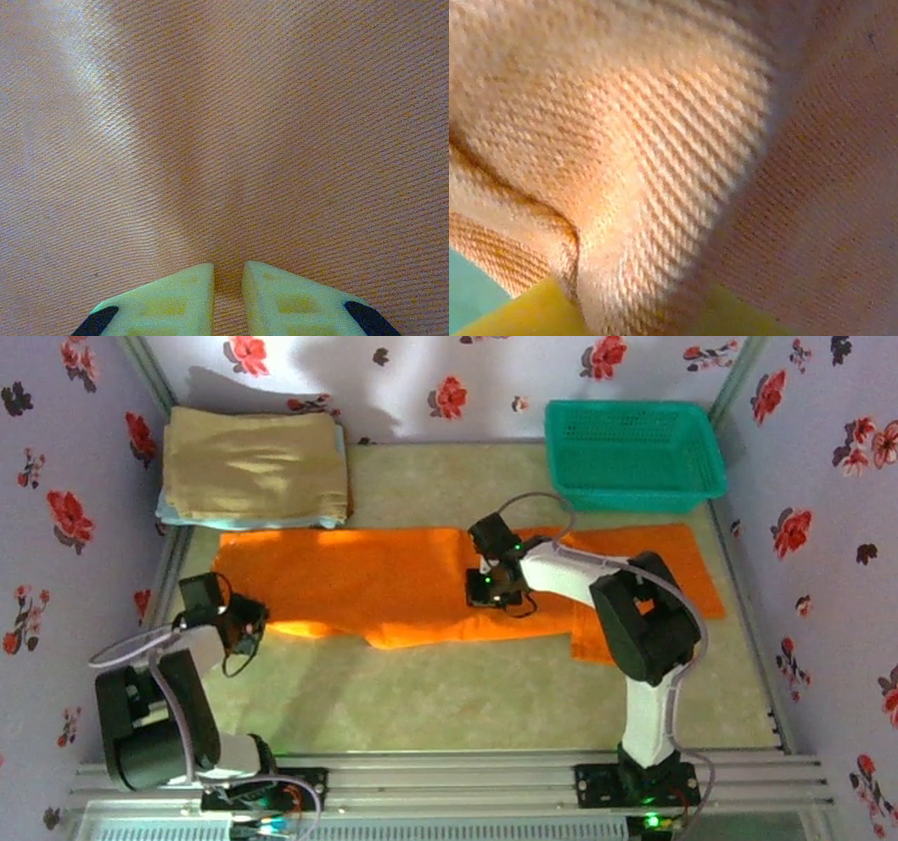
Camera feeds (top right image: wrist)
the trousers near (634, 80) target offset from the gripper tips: right: 0.1 cm, up: 4.3 cm, back: 0.9 cm
